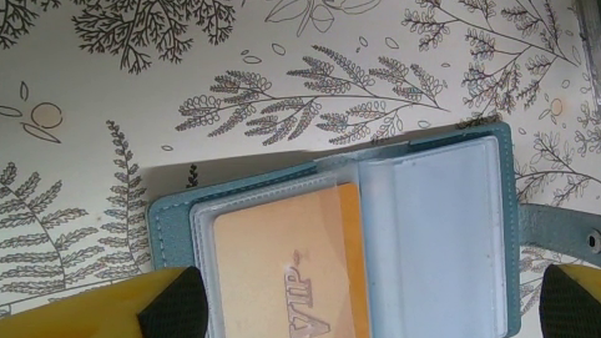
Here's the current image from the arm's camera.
Straight-line range from the fingertips to the holder at (447, 260): 115 mm.
